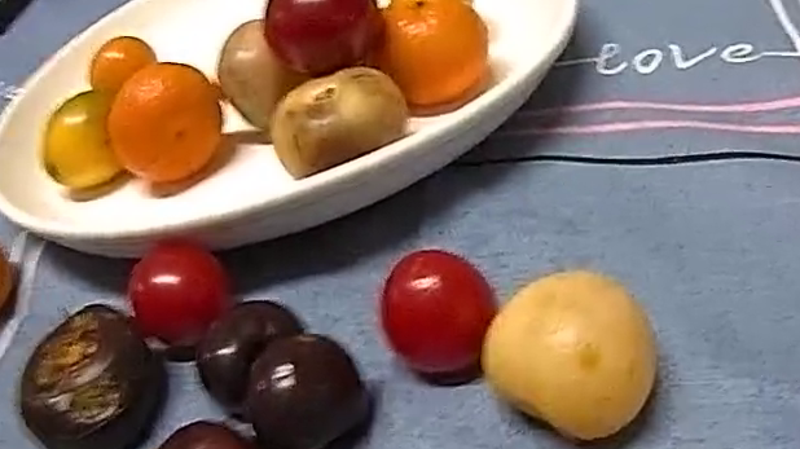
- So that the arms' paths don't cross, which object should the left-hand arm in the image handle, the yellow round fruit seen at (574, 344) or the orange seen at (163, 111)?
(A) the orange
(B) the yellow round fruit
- A
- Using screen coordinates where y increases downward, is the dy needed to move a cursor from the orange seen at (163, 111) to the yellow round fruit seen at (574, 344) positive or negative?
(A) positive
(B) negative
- A
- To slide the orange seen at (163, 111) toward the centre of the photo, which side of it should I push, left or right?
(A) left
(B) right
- A
